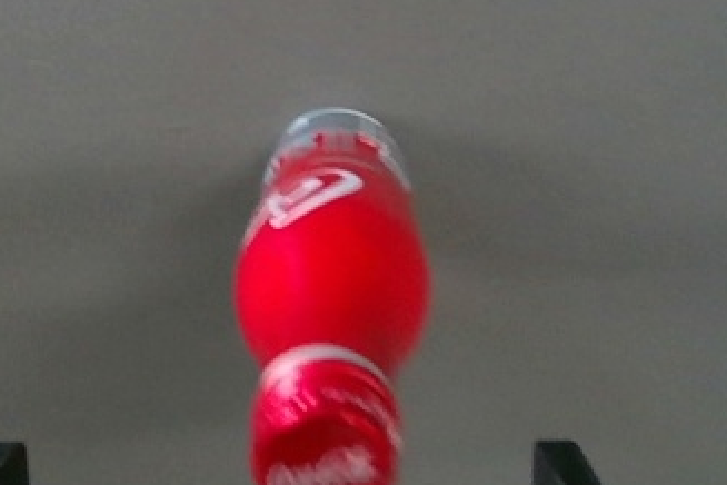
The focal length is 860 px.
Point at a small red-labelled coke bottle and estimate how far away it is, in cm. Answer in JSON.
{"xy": [332, 272], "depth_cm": 19.2}
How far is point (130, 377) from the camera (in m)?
0.339
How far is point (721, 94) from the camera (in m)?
0.308
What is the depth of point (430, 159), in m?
0.314
